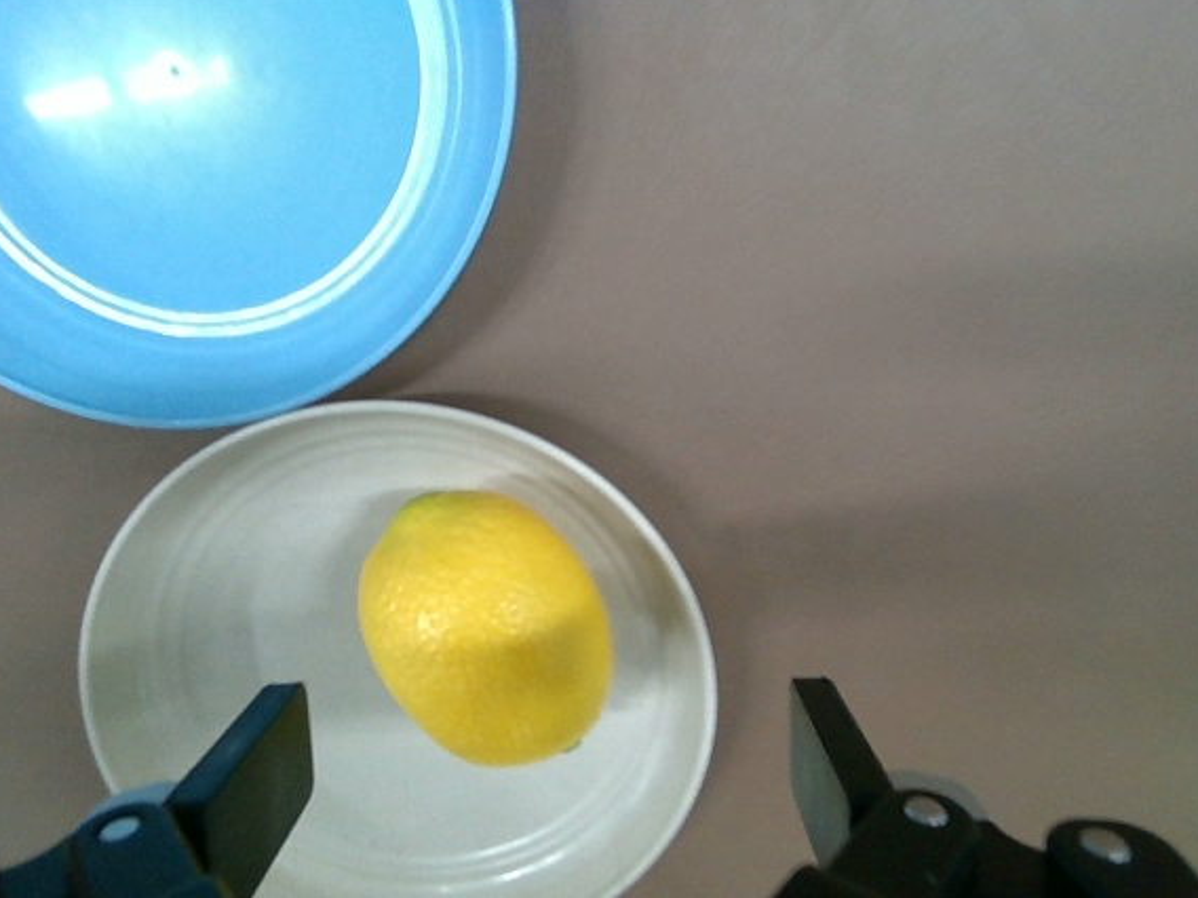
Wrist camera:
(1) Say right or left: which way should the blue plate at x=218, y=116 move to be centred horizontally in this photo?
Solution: right
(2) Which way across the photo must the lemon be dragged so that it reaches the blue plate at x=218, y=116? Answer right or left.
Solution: left
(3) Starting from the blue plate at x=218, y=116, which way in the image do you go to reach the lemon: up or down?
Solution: down
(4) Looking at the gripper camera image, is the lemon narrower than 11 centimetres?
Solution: yes
